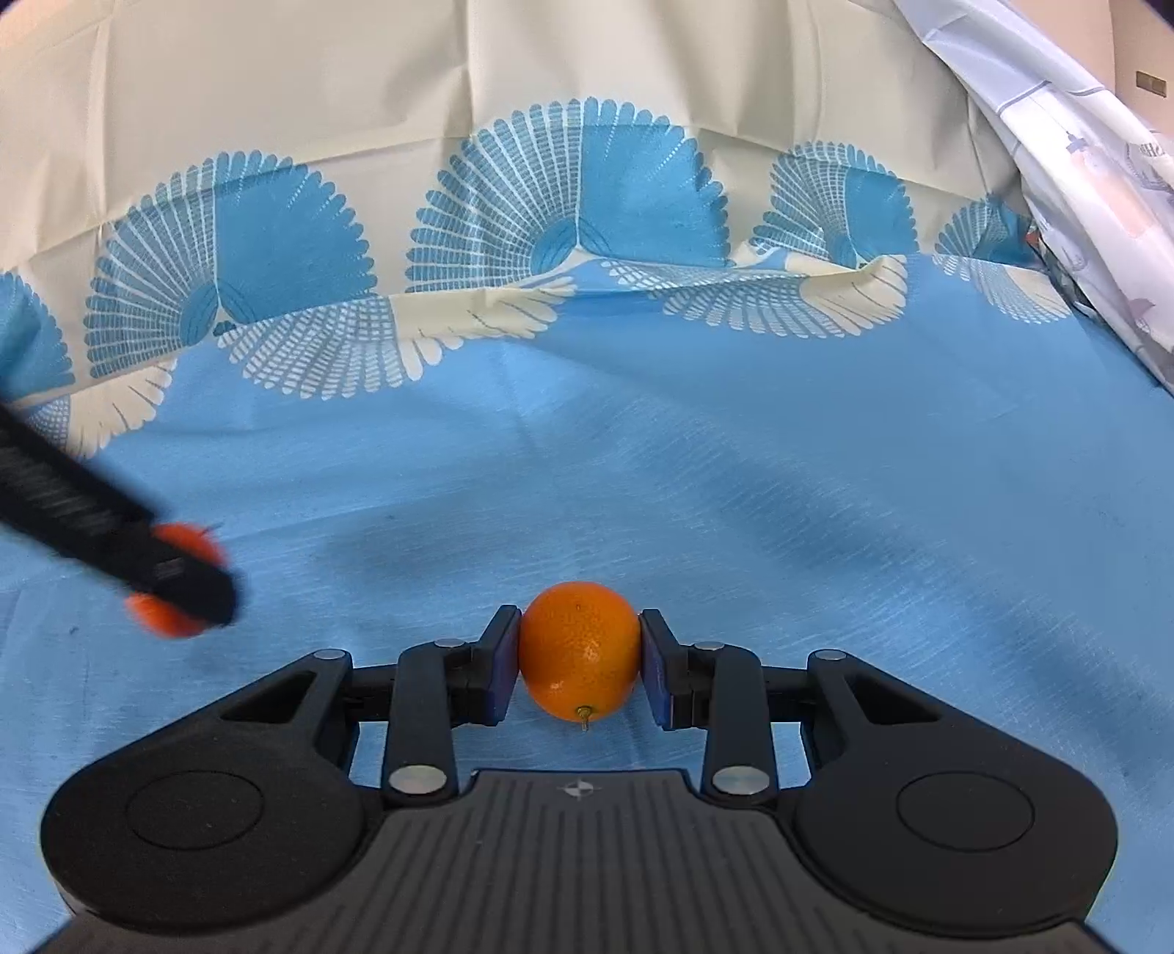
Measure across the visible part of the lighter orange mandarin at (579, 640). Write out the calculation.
Physical span ≈ 3.3 cm
Endpoints: (573, 722), (585, 582)
Span in pixels = √((585 - 573)² + (722 - 582)²) = 141 px
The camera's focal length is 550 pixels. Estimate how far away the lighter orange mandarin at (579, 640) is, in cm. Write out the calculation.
Depth = focal length × physical span / span in pixels = 550 × 3.3 / 141 = 12.9 cm
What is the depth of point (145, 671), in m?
0.152
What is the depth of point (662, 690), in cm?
9.6
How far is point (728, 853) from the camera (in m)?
0.045
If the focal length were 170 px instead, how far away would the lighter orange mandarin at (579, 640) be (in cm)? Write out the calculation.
Depth = focal length × physical span / span in pixels = 170 × 3.3 / 141 = 4.0 cm
